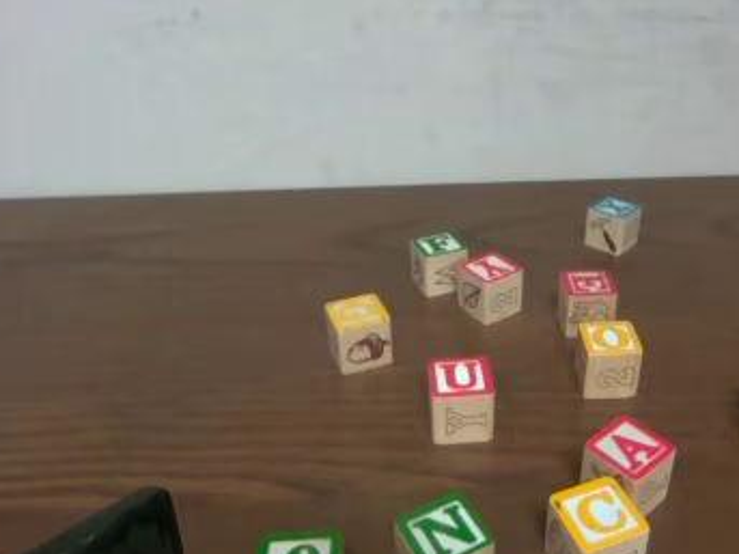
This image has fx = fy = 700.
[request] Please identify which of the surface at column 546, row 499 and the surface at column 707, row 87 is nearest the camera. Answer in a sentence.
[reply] Depth-wise, of the surface at column 546, row 499 and the surface at column 707, row 87, the nearer is the surface at column 546, row 499.
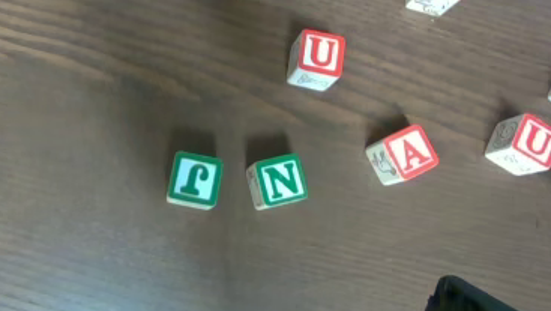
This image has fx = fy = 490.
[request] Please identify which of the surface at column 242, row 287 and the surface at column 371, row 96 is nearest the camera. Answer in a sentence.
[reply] Depth-wise, of the surface at column 242, row 287 and the surface at column 371, row 96, the nearer is the surface at column 242, row 287.
